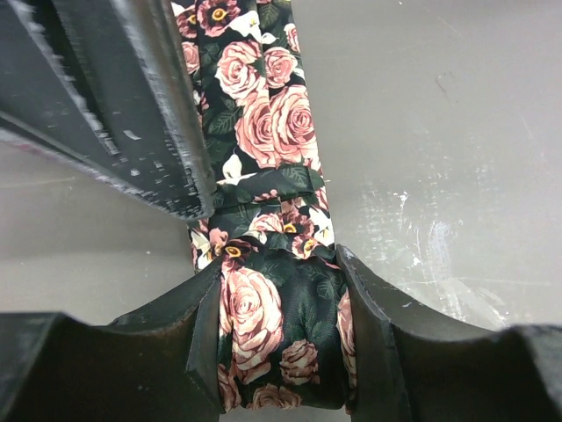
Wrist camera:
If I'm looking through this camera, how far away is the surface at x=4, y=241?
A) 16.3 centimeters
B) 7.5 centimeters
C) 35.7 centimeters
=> A
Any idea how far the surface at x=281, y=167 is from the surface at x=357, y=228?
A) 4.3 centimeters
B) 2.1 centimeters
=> A
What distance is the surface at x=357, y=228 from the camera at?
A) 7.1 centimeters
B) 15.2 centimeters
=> B
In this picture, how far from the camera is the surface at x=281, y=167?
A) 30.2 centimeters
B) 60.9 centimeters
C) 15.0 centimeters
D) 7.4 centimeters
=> C
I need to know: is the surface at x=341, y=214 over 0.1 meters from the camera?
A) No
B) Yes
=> B
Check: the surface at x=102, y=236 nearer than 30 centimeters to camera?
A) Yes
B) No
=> A
